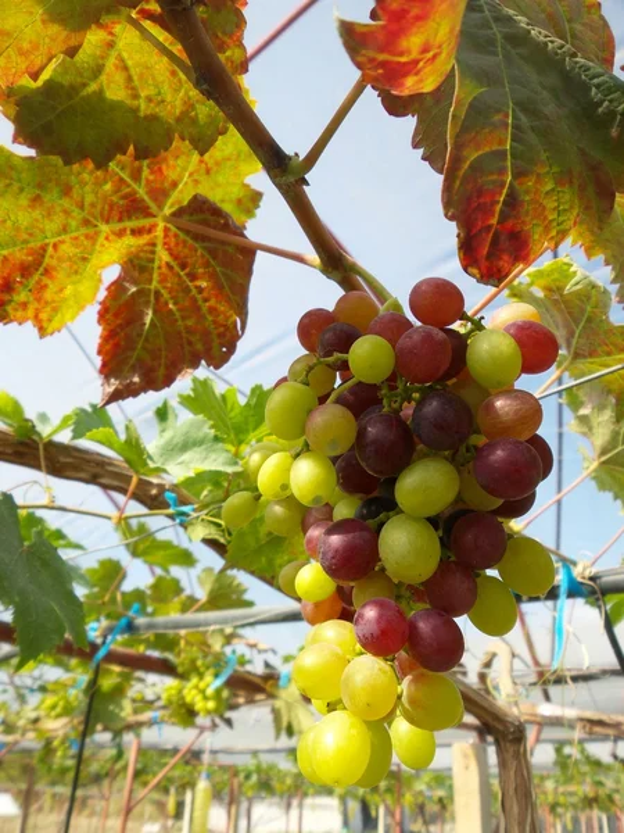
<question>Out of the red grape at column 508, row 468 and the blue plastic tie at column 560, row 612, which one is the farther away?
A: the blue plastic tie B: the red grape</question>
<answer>A</answer>
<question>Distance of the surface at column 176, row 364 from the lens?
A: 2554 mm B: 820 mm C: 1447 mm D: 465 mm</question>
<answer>D</answer>
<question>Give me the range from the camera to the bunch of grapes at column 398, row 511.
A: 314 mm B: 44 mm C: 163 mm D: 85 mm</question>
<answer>A</answer>
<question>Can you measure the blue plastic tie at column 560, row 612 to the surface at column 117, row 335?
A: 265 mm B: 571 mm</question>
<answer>A</answer>
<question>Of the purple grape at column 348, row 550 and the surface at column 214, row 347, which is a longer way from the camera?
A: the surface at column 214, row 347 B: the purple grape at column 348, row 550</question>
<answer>A</answer>
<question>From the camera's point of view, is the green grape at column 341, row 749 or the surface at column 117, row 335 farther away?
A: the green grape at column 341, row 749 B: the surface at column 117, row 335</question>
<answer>B</answer>
